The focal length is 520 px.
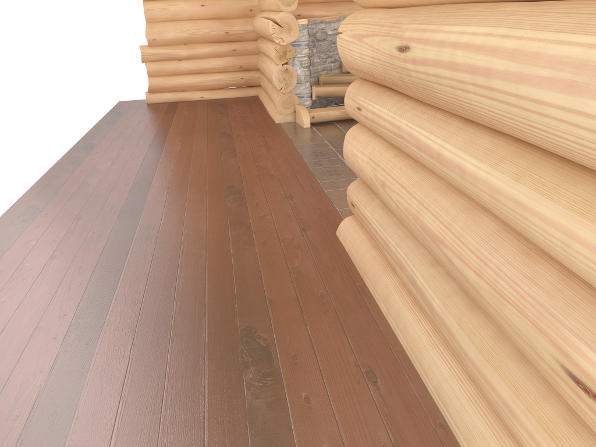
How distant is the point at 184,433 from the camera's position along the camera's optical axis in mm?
2197

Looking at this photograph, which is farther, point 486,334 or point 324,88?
point 324,88

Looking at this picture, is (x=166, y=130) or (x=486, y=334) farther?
(x=166, y=130)

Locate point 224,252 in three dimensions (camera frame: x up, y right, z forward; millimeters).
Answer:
(-215, -549, 3850)

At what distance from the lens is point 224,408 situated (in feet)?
7.64

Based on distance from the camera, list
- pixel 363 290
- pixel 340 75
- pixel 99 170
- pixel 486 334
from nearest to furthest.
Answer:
pixel 486 334
pixel 363 290
pixel 99 170
pixel 340 75

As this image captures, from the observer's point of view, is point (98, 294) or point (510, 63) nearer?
point (510, 63)

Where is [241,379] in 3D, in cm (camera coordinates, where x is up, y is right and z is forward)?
(-76, -27, 250)

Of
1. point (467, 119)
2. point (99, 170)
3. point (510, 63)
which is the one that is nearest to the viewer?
point (510, 63)

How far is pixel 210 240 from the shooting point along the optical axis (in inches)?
160

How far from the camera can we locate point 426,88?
7.30 ft

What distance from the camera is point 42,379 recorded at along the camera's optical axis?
258 cm

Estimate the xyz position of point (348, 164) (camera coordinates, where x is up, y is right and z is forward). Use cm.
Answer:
(43, 37, 374)

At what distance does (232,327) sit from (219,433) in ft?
2.60

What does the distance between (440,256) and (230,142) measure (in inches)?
208

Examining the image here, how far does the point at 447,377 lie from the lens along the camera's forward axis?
2.27m

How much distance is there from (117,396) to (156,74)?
9203mm

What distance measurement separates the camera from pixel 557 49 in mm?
1358

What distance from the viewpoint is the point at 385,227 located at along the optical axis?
3.12 meters

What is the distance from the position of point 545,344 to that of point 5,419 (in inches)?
89.2

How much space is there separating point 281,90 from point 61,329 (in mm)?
5699

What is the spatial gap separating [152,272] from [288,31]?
521cm

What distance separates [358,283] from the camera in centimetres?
332
